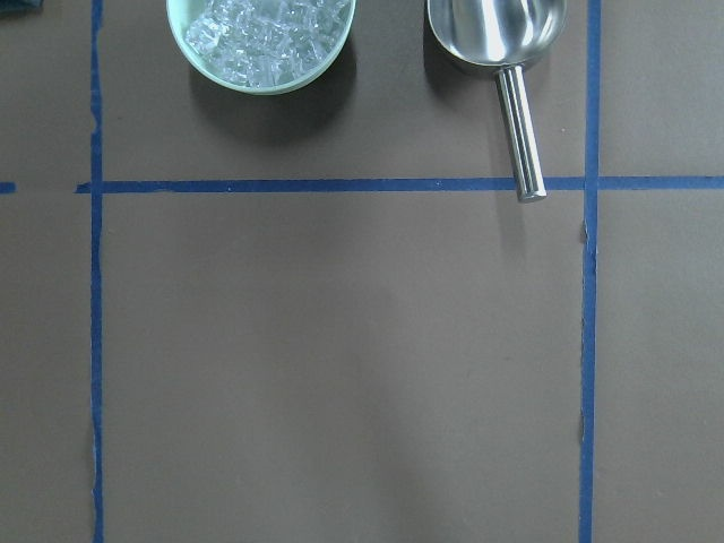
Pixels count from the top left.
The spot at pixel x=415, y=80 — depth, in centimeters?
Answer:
41.4 centimeters.
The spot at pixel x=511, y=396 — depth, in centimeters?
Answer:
41.5 centimeters.
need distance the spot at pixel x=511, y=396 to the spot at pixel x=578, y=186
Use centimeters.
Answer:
17.3 centimeters.
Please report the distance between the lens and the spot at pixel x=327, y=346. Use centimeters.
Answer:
42.4 centimeters.
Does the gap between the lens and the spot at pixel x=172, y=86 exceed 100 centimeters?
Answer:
No.
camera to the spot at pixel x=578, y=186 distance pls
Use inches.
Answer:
16.0 inches.
